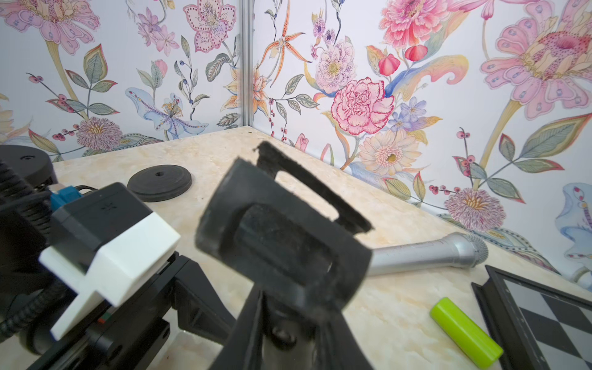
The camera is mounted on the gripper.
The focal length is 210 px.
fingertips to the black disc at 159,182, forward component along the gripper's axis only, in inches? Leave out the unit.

12

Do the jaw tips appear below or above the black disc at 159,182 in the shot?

below

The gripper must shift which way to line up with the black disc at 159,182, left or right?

left

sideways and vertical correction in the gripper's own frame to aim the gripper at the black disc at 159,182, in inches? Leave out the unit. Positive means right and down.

-10, 4

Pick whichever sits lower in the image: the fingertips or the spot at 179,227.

the fingertips

